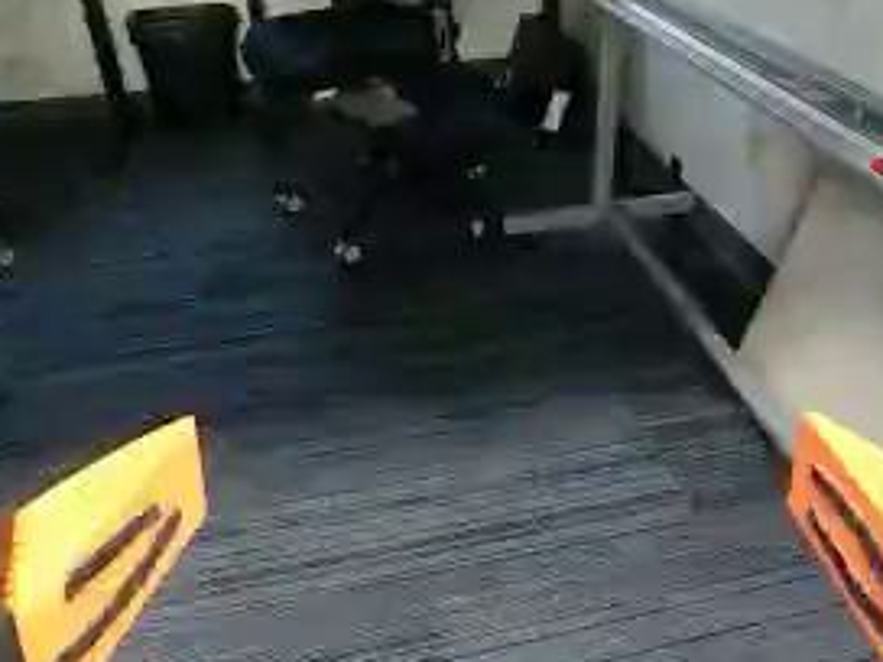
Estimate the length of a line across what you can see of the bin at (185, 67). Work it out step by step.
True span ≈ 42.2 cm
Edge pixels: (180, 4), (191, 123)
Span in the image = sqrt((191 - 180)^2 + (123 - 4)^2) = 120 px
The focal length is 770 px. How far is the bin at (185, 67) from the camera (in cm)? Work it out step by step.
Depth = focal length * true span / span in the image = 770 * 42.2 / 120 = 270.8 cm
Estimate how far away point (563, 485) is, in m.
1.359
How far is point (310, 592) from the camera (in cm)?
119.2
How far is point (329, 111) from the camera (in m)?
1.961
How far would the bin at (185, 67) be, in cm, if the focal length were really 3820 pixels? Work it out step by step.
Depth = focal length * true span / span in the image = 3820 * 42.2 / 120 = 1343.4 cm
